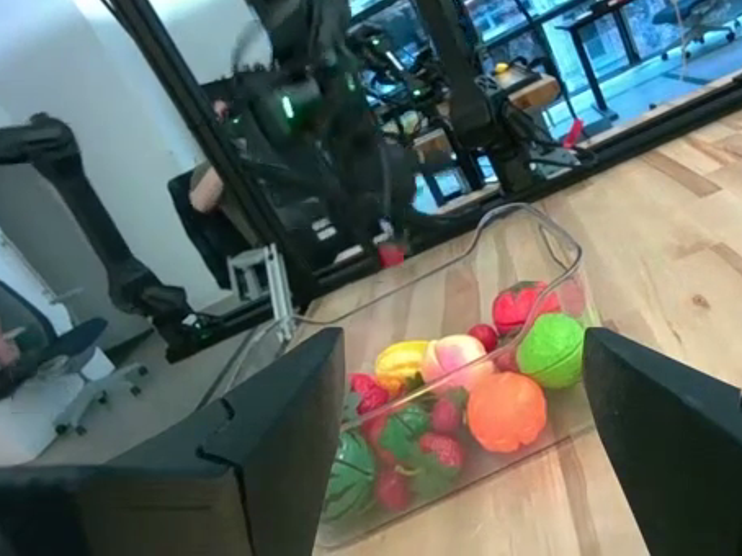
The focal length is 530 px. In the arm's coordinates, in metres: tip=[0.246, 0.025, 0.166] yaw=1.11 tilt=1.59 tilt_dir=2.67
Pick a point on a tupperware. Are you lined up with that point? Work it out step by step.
Tupperware: at (463, 394)
Where the gripper would land if lowered straight down: below the image
Offset right in the image ≈ -0.044 m
Offset up in the image ≈ 0.167 m
Image right, in the arm's axes = (cos(yaw), sin(yaw)) = (cos(1.11), sin(1.11)) = (0.445, 0.896)
Image up, in the arm's axes = (-sin(yaw), cos(yaw)) = (-0.896, 0.445)
Move = offset right × image right + offset up × image up = -0.044 × (0.445, 0.896) + 0.167 × (-0.896, 0.445) = (-0.169, 0.035) m
New position = tip + move = (0.246, 0.025) + (-0.169, 0.035) = (0.077, 0.060) m
Distance to move = √((-0.169)² + 0.035²) = 0.173 m
Lined up (within 0.02 m)? 0.173 ≥ 0.02, so no
